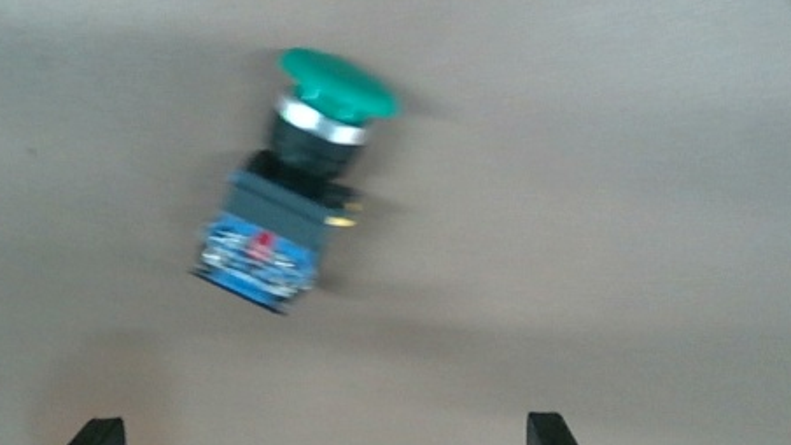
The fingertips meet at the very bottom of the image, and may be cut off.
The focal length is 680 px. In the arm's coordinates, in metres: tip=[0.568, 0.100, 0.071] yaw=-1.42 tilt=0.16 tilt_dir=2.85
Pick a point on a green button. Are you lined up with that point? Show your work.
Green button: pixel (298, 184)
Where the gripper would land: (359, 295)
Gap right in the picture ~ -0.015 m
Gap up in the picture ~ 0.048 m
Picture right, in the arm's axes = (cos(yaw), sin(yaw)) = (cos(-1.42), sin(-1.42)) = (0.150, -0.989)
Picture up, in the arm's axes = (-sin(yaw), cos(yaw)) = (0.989, 0.150)
Move = gap right * picture right + gap up * picture up = -0.015 * (0.150, -0.989) + 0.048 * (0.989, 0.150) = (0.045, 0.022) m
Goal = tip + move = (0.568, 0.100) + (0.045, 0.022) = (0.613, 0.122) m
Distance to move = sqrt(0.045**2 + 0.022**2) = 0.050 m
Lined up (within 0.02 m)? 0.050 >= 0.02, so no
